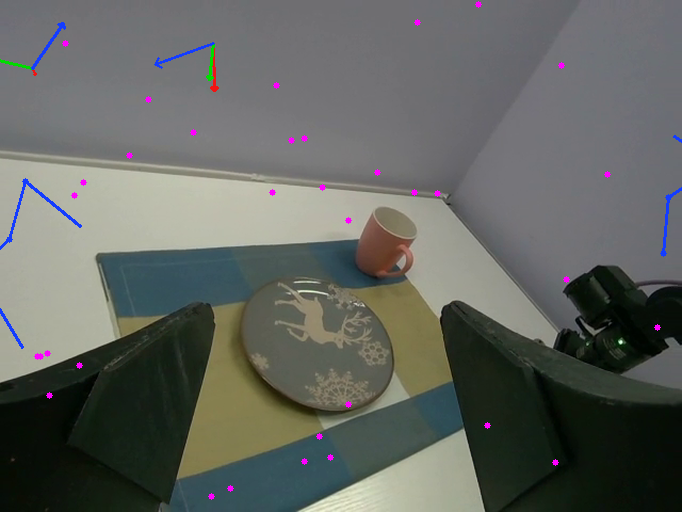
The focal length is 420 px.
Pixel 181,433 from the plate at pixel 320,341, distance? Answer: 43.7cm.
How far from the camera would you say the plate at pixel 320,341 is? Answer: 55.6cm.
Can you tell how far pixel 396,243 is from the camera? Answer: 65.6cm.
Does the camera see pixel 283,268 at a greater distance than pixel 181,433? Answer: Yes.
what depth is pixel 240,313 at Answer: 54.4cm.
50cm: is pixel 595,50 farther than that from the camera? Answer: Yes.
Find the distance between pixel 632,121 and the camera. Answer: 76.2cm.
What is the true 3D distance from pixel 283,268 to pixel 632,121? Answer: 69.1cm.
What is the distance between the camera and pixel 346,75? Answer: 75.0cm.
